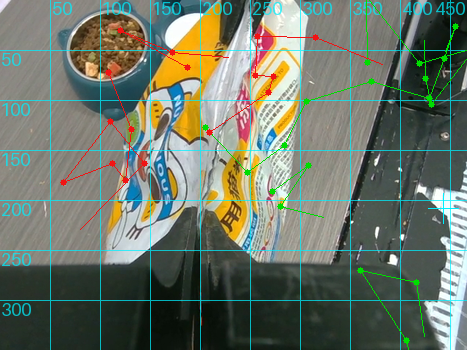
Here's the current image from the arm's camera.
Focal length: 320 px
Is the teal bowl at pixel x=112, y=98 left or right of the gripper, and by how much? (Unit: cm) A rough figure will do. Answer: left by 13
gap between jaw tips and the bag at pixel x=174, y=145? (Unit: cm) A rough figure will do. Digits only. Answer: 5
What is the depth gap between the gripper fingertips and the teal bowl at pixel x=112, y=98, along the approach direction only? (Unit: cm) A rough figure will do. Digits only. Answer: 30
